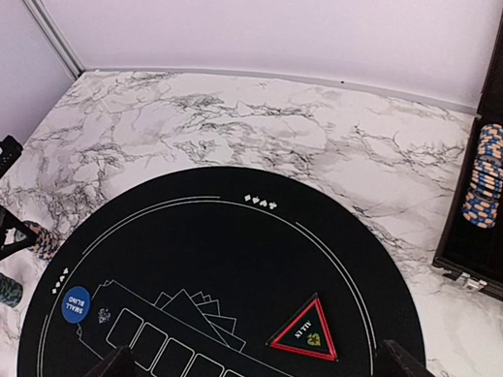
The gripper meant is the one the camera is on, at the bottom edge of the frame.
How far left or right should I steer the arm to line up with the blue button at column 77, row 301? 0.219 meters to the left
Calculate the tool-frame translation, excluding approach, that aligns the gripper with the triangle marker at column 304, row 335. 0.049 meters to the right, 0.158 meters down
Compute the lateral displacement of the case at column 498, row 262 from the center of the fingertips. 0.238 meters to the right
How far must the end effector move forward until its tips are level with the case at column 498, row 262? about 0.142 meters
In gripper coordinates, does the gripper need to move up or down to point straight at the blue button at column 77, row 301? down
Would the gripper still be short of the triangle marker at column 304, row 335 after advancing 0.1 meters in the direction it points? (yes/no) yes
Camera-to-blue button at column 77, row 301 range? about 0.364 meters
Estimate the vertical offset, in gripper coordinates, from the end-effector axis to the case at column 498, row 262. 0.082 meters down
